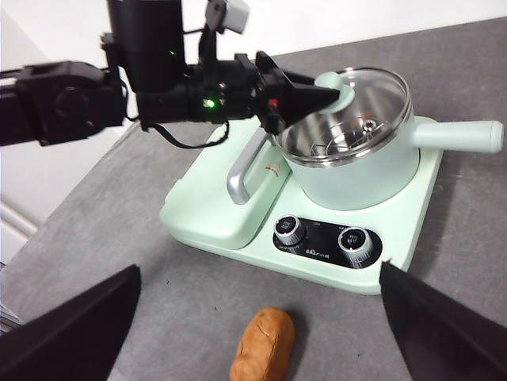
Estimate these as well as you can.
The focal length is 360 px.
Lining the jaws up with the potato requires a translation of 0 cm right and 22 cm down.
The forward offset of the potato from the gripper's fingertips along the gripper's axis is 19 cm.
